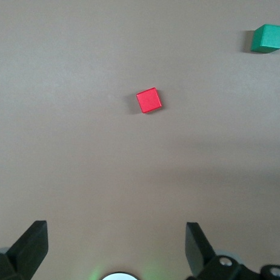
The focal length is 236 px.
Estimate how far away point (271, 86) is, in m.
0.608
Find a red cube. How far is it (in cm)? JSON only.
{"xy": [148, 99], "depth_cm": 57.4}
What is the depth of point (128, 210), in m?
0.676
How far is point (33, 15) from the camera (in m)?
0.588
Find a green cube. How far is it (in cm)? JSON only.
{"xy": [268, 38], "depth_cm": 54.5}
